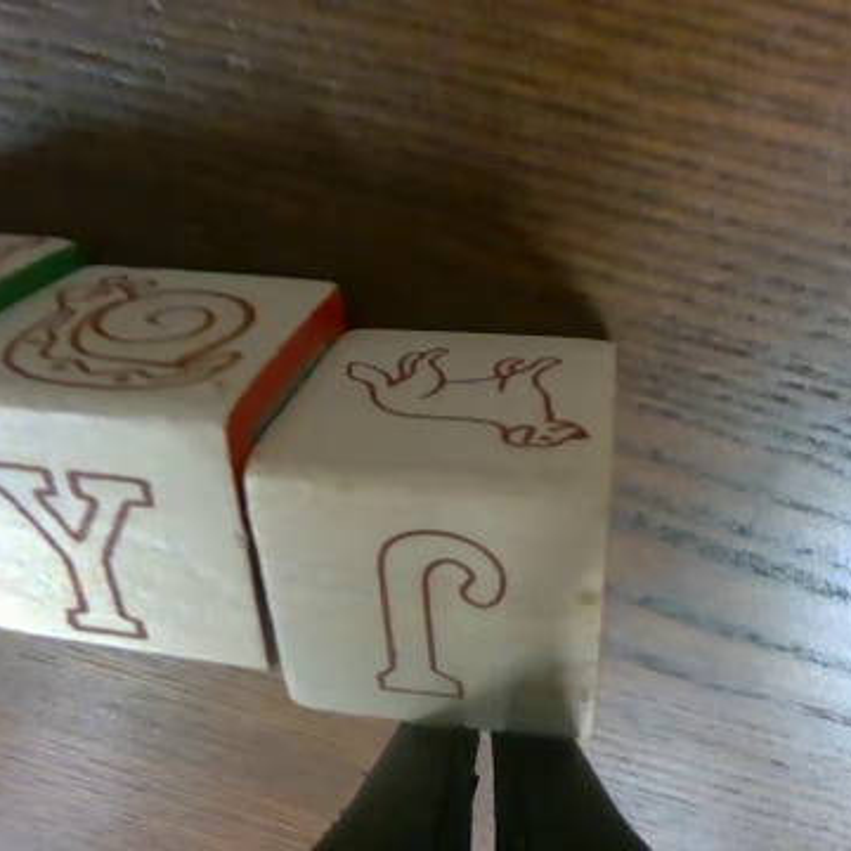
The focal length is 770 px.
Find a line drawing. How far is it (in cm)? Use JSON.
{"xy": [499, 400], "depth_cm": 7.0}
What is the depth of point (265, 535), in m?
0.064
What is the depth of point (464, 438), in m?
0.064
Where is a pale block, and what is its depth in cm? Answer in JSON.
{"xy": [431, 459], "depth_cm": 6.1}
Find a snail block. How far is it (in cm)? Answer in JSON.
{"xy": [86, 414], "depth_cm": 6.1}
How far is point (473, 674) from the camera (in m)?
0.069
